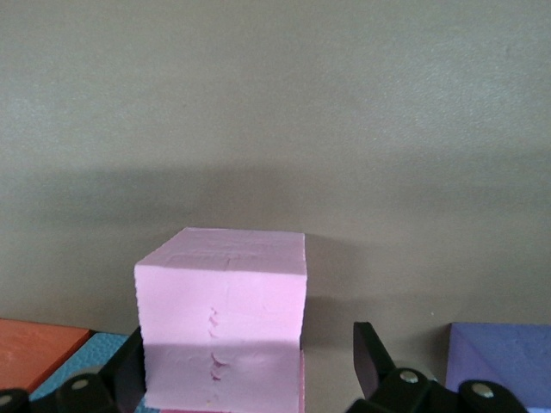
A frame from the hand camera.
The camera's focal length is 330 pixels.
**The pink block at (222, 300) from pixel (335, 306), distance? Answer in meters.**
Around 0.082 meters.

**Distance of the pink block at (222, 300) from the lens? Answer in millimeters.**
Around 121 millimeters.

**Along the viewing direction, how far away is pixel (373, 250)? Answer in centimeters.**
Around 17.4 centimeters.

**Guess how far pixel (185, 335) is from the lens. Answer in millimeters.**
Around 124 millimeters.

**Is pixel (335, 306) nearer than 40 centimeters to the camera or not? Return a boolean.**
True

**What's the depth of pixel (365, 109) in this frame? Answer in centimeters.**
Around 16.1 centimeters.

